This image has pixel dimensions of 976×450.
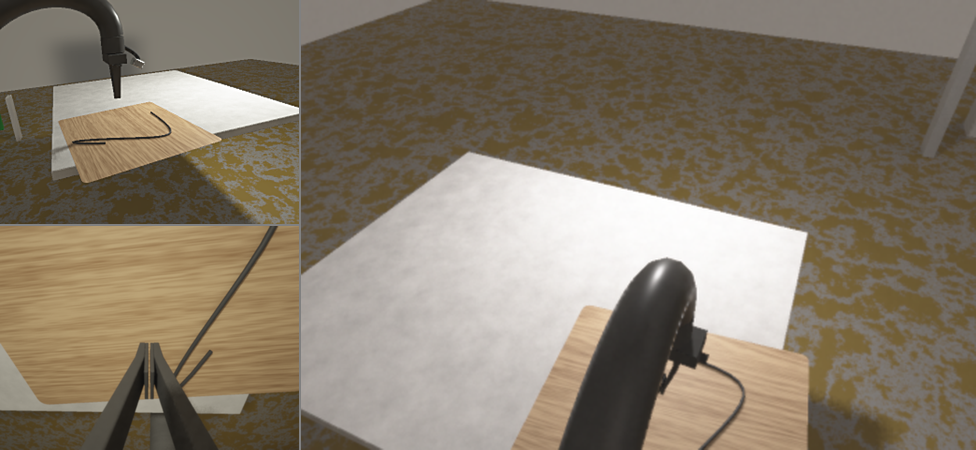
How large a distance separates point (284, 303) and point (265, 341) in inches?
2.35

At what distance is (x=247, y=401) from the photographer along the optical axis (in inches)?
49.99

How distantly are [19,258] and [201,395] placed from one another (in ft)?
1.142

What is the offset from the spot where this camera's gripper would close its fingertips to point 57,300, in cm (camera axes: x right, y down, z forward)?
(-12.5, -6.4, 10.0)

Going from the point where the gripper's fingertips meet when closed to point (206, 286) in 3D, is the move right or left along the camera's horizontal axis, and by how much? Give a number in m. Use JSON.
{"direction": "right", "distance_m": 0.073}

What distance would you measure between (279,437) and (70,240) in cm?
213.3

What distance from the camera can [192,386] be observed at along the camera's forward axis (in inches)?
11.78

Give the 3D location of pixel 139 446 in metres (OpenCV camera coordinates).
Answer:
(-0.096, 1.092, 1.636)

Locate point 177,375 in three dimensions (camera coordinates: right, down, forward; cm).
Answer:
(5.0, 6.6, 28.6)

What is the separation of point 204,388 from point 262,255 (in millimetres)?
223

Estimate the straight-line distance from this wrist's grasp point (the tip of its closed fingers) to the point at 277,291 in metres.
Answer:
0.202

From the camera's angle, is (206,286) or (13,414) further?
(13,414)

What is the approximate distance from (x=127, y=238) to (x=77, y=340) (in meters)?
0.161

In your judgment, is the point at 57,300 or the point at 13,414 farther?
the point at 13,414

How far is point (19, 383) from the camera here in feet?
0.996

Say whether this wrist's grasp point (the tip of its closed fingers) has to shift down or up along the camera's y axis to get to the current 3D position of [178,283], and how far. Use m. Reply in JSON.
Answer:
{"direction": "up", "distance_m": 0.082}

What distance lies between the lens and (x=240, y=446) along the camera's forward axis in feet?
5.275

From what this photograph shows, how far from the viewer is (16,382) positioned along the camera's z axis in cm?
30.3

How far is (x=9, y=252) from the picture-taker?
193 millimetres

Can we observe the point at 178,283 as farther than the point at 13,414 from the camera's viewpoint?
No

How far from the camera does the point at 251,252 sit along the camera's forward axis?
188 mm

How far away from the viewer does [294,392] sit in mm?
1211

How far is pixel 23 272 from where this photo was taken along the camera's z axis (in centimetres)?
20.4

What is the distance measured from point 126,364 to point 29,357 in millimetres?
162

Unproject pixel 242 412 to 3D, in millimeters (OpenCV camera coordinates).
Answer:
(765, 612, 1337)
